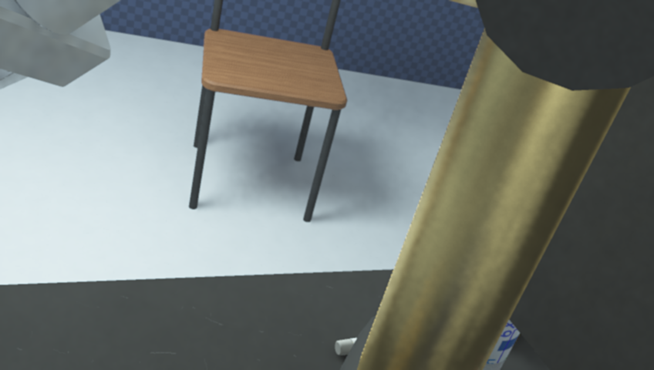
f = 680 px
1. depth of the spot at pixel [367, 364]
42 cm
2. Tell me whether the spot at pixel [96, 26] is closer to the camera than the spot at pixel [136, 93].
Yes
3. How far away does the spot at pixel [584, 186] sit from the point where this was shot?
46 cm
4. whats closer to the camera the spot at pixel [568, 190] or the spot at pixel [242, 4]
The spot at pixel [568, 190]
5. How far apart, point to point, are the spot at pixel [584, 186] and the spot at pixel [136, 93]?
250 cm
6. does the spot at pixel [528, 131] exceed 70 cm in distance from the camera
No
